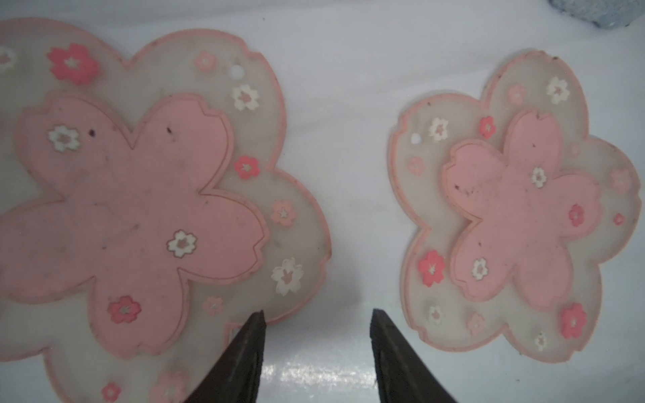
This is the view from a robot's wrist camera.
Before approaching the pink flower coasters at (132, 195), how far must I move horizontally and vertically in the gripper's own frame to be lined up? 2.9 inches to the left and 1.9 inches up.
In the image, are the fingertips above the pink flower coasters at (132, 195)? No.
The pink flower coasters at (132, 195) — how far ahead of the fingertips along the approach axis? 0.7 inches.
